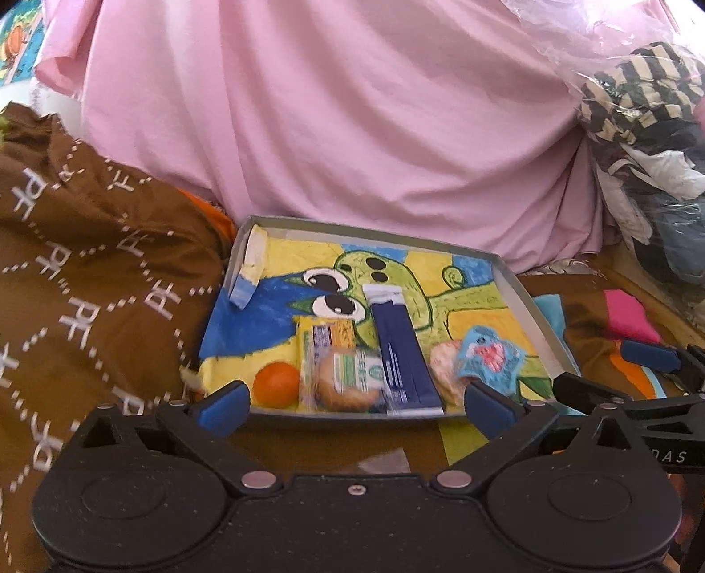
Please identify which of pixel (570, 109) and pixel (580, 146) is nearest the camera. Pixel (570, 109)
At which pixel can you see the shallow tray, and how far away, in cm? (521, 302), 39.6cm
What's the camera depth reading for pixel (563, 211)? 50.5cm
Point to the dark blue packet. (400, 353)
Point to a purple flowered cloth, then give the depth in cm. I don't see any purple flowered cloth in this image.
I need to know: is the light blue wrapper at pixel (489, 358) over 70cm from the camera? No
